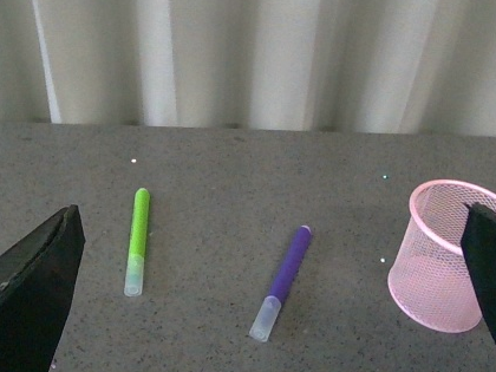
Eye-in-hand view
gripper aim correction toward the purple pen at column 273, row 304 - right: 3.4 centimeters and down: 26.4 centimeters
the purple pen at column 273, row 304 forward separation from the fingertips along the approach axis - 19.4 centimeters
